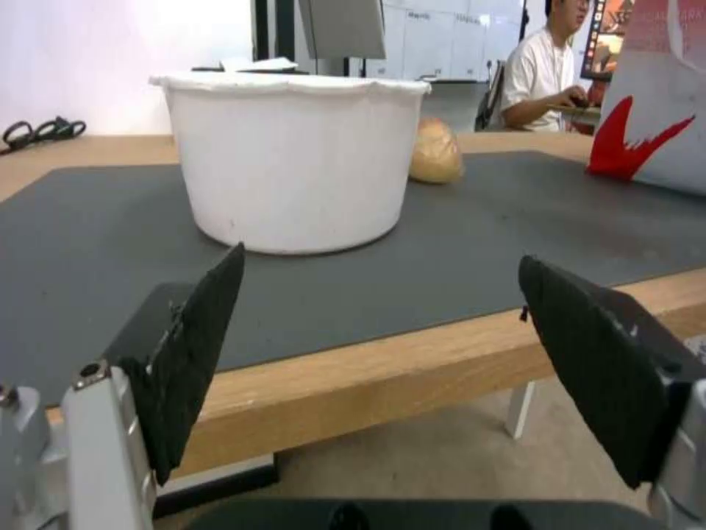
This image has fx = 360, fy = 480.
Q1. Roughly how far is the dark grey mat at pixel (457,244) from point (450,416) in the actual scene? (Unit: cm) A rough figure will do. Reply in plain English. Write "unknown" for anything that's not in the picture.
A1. The dark grey mat at pixel (457,244) and point (450,416) sit about 110 centimeters from each other.

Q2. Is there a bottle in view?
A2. nope

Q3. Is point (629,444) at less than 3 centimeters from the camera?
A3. nope

